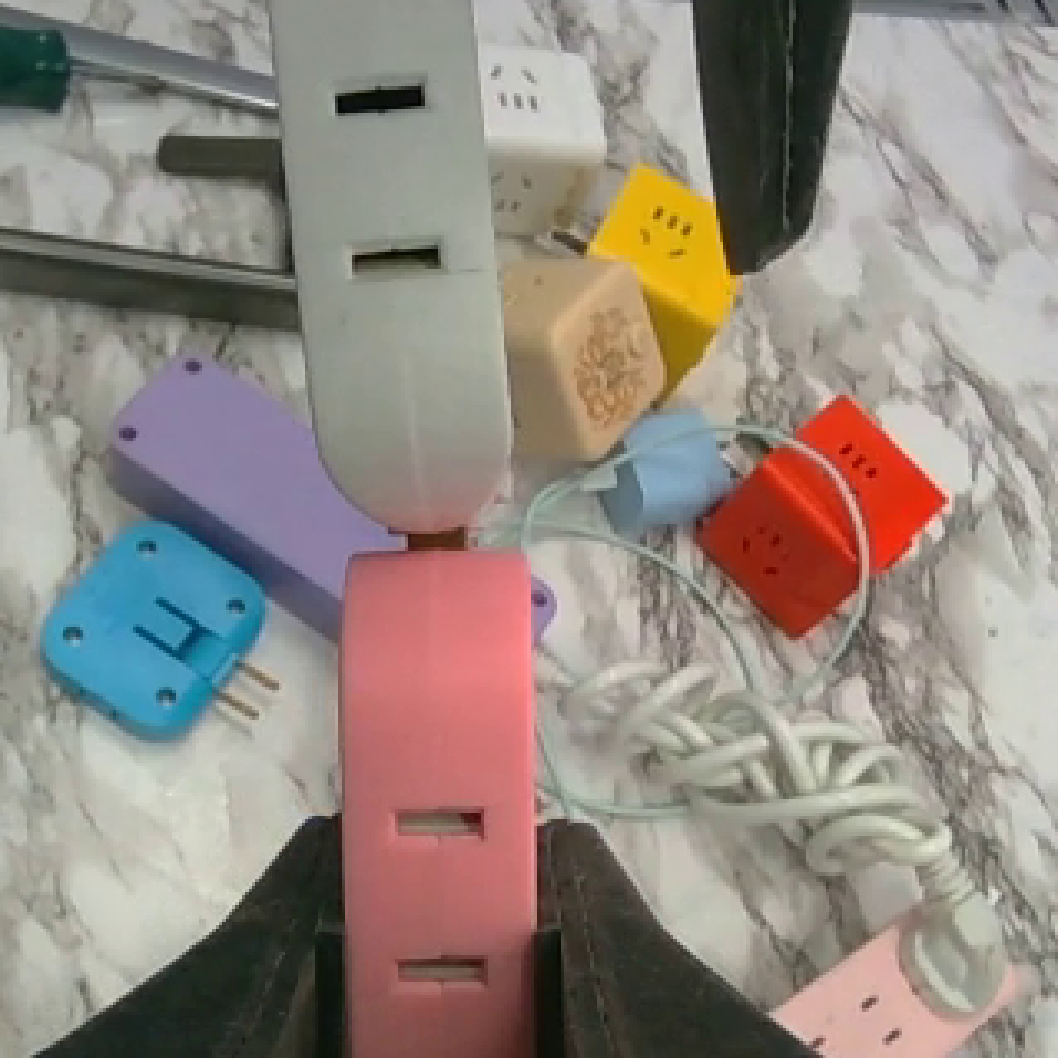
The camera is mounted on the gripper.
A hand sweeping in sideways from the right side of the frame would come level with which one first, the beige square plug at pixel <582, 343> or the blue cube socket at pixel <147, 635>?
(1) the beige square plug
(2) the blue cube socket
1
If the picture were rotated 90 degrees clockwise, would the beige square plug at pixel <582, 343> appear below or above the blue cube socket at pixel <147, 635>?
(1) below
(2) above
1
